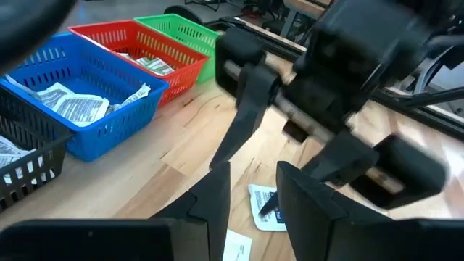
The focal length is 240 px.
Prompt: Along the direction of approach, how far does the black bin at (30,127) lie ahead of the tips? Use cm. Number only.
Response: 9.4

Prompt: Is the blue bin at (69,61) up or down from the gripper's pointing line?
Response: up

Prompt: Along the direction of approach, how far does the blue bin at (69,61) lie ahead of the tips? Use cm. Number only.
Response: 21.0

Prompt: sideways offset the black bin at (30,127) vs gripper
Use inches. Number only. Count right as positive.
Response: -7.4

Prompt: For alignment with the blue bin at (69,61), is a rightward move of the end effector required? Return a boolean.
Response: false

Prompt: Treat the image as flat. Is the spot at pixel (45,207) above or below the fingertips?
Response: below

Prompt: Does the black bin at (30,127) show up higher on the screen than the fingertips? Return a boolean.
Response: true

